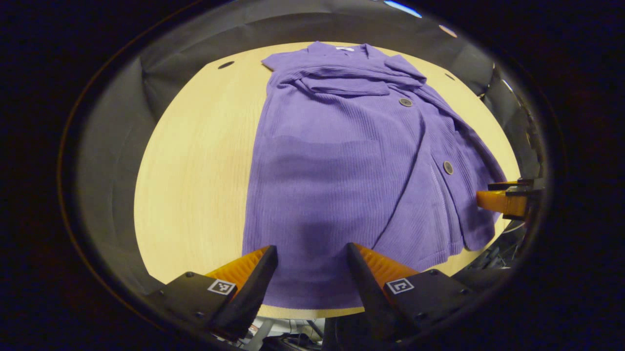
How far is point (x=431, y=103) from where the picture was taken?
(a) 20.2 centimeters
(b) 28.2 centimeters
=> a
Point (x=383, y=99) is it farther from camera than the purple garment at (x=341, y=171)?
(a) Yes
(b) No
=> a
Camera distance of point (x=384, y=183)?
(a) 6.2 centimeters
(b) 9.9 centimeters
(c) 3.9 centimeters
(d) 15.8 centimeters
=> d
